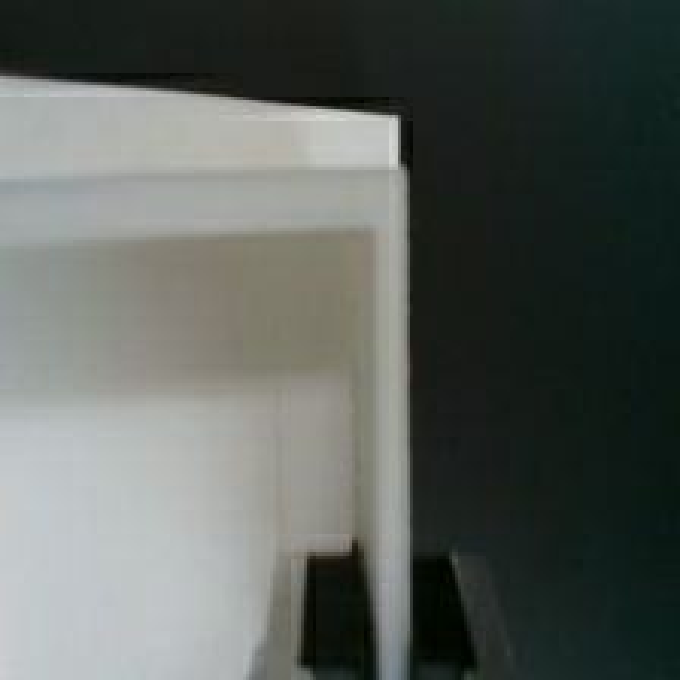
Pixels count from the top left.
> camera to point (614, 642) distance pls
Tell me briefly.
24.0 cm from the camera.
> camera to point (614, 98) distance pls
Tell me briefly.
22.0 cm from the camera.
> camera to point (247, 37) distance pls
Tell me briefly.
17.9 cm from the camera.
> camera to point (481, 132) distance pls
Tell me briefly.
20.5 cm from the camera.
